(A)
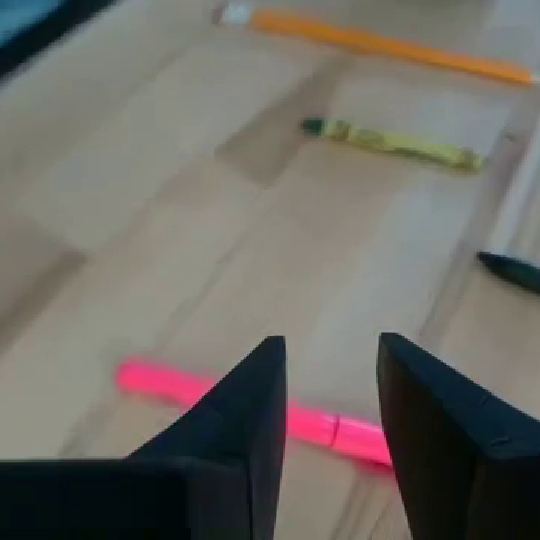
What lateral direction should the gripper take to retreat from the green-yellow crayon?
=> left
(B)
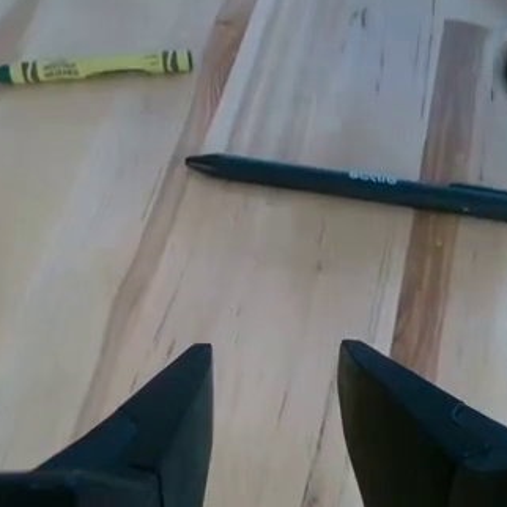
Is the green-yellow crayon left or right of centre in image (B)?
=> left
